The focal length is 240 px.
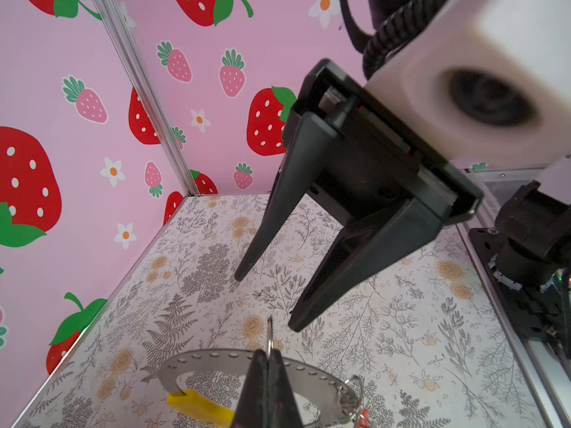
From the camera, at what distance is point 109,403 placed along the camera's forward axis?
0.34 meters

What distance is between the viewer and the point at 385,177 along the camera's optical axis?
114 millimetres

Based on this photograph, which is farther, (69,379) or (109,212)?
(109,212)

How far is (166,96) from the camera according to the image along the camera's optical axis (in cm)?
65.2

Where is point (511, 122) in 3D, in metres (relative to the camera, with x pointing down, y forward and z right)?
(-0.021, 0.066, 0.056)

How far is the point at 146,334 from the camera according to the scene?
424 mm

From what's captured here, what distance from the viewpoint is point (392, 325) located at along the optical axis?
381 millimetres

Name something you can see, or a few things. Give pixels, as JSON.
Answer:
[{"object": "yellow segment", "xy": [198, 406]}]

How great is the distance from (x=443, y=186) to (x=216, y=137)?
0.67 m

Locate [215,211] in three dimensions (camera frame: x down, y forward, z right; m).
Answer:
(-0.004, 0.685, -0.207)

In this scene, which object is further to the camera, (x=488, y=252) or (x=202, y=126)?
(x=202, y=126)

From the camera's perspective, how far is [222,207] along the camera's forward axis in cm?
69.6

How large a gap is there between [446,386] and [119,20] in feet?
2.96

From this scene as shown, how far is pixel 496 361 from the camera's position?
12.97 inches

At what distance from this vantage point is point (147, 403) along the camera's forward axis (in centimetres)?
33.8

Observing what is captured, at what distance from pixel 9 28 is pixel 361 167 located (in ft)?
2.06

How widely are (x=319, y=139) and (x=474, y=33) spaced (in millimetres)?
61
